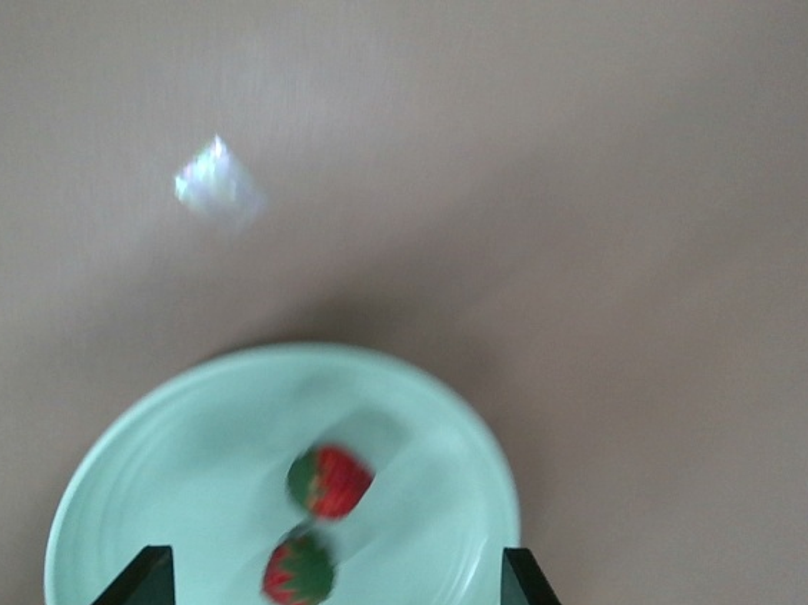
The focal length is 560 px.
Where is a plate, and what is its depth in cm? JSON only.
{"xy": [170, 472], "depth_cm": 22.9}
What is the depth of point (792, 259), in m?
0.279
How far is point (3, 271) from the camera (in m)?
0.207
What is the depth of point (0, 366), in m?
0.214
